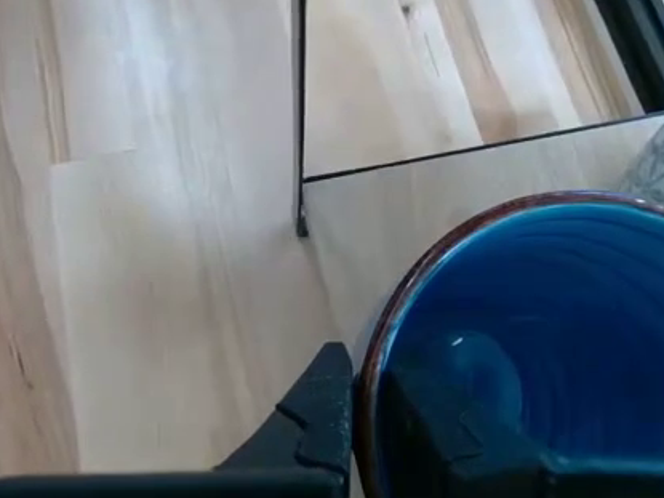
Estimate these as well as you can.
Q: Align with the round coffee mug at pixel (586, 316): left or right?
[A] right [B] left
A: [A]
